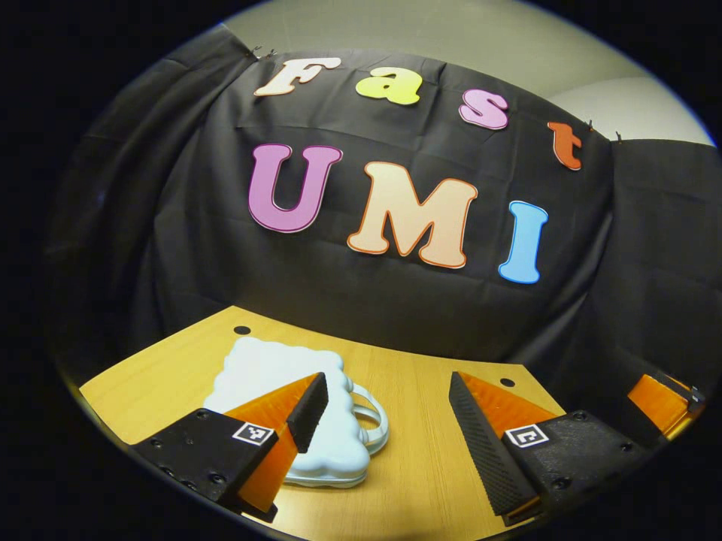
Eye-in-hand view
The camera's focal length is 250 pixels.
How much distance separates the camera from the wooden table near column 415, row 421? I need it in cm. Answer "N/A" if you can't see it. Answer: 40.1 cm
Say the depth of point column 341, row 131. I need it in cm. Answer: 61.3 cm
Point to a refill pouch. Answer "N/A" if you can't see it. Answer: N/A
